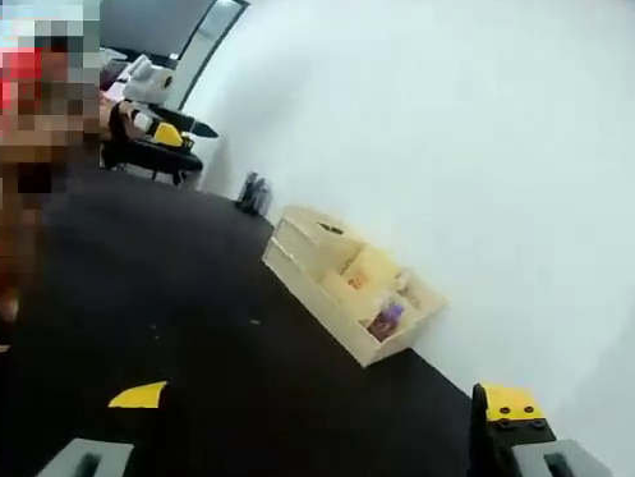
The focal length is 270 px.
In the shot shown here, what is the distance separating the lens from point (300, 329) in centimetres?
43.3

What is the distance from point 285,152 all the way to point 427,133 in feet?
1.749

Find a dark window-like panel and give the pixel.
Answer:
(165,3)

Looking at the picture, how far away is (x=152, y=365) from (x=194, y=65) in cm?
268.2

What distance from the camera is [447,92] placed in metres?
0.587

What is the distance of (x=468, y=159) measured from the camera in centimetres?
54.0

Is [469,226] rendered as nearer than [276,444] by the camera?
No

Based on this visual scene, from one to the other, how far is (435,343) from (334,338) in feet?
0.822

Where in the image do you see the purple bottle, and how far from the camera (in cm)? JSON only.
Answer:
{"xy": [389, 317], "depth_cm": 43.9}

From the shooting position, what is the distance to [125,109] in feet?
1.020

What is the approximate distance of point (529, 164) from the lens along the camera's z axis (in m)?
0.440

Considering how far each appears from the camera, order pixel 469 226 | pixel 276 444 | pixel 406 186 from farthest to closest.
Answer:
pixel 406 186 → pixel 469 226 → pixel 276 444

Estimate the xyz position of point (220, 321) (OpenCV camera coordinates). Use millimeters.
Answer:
(-136, 113, 346)

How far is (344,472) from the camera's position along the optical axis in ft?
0.641

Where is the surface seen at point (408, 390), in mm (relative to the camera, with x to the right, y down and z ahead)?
(155, 259, 391)

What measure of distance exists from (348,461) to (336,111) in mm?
908

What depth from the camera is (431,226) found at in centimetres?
58.3

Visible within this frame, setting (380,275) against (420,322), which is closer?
(420,322)

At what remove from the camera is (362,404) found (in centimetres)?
31.5
